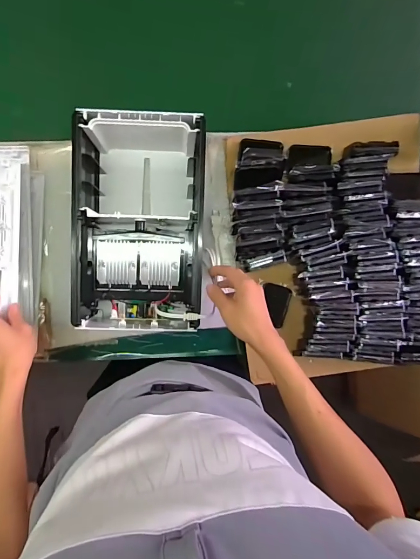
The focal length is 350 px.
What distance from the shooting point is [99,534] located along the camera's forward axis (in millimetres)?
232

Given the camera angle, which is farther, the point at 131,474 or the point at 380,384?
the point at 380,384

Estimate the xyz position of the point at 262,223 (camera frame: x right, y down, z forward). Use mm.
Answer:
(95, -103, 641)

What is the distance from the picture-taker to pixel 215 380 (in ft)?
1.685

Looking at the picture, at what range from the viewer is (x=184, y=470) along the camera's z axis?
27.5cm

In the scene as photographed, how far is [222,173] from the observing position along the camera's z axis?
0.697 meters

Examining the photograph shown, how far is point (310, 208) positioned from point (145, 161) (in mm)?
327

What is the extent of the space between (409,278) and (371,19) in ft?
1.754

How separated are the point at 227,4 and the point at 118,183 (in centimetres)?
54.1

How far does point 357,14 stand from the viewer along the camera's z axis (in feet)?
2.463

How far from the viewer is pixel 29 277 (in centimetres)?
62.7

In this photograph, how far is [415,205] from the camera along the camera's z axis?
0.652 meters

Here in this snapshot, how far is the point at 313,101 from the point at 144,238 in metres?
0.560

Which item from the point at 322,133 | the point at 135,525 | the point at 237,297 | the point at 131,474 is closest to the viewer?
the point at 135,525

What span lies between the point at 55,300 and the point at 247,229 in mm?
407

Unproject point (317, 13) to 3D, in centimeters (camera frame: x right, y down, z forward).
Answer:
(23.7, -58.9, 79.2)

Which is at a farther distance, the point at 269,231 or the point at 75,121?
the point at 269,231

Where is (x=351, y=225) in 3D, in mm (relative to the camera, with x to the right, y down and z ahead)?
(261, -100, 661)

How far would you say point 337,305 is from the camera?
665 mm

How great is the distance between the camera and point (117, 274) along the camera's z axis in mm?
587

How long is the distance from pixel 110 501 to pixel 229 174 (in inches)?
23.04

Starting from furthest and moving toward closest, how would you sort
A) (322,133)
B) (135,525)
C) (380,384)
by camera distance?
(380,384) → (322,133) → (135,525)
